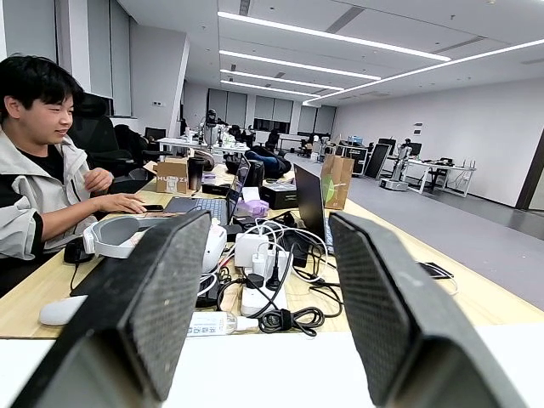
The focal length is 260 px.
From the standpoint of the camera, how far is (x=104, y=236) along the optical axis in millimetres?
567

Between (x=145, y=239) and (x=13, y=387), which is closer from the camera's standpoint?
(x=145, y=239)

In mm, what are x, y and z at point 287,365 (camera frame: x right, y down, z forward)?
(27, 239, 397)

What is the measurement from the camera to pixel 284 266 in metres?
0.562

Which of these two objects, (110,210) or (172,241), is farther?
(110,210)

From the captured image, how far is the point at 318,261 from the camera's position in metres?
0.765

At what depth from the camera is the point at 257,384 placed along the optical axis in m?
0.363

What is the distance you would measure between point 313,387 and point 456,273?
0.671 meters

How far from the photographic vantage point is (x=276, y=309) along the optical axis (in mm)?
489

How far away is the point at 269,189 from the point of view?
125.4 cm

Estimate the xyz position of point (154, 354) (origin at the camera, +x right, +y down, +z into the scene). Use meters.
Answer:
(-0.028, 0.034, 0.062)

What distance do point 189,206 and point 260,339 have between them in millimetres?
788

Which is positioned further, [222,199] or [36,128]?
[222,199]

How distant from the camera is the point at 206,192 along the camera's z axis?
1388 mm

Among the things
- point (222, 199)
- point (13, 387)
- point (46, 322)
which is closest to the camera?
point (13, 387)

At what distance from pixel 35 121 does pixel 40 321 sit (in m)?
0.614

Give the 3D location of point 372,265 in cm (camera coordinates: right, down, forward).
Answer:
(2.7, 1.4, 6.7)

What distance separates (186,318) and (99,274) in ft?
1.869

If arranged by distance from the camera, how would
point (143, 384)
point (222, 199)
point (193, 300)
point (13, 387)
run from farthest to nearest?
point (222, 199) → point (13, 387) → point (193, 300) → point (143, 384)

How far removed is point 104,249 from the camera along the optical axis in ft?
1.691

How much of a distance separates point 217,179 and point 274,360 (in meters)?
1.402

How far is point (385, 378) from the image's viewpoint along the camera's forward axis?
0.064 meters
